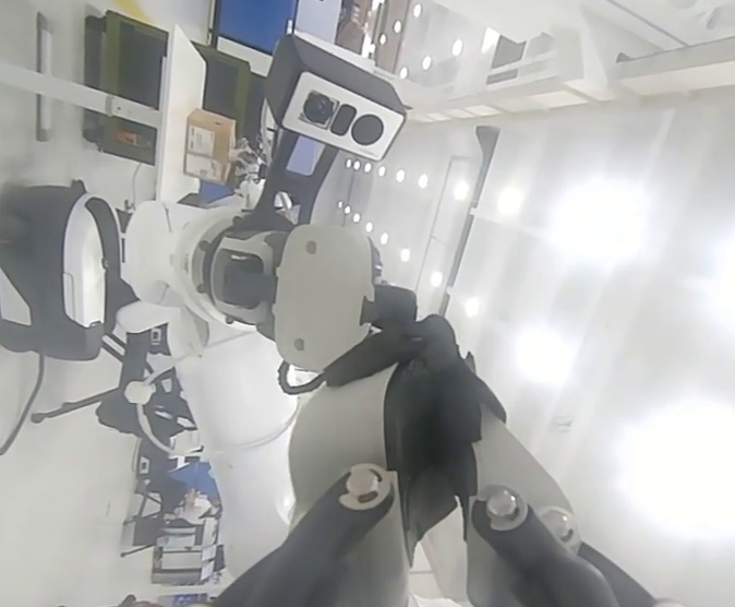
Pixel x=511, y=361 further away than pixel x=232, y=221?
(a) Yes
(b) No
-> a
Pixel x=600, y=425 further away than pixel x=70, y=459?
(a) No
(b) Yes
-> b
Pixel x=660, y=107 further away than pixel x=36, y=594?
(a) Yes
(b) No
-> a
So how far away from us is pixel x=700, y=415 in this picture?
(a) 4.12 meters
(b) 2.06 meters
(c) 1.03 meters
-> a
